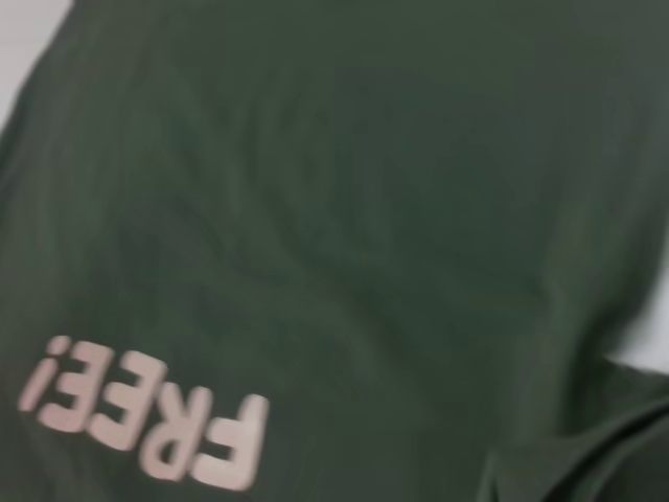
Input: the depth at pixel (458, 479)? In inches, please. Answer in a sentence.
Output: It's 10.8 inches away.
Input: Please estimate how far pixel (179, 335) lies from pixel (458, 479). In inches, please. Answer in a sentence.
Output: That's roughly 7.3 inches.
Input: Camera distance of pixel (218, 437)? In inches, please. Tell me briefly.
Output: Somewhere near 13.2 inches.
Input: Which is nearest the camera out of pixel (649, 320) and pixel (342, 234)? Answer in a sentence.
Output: Pixel (649, 320) is nearer the lens.
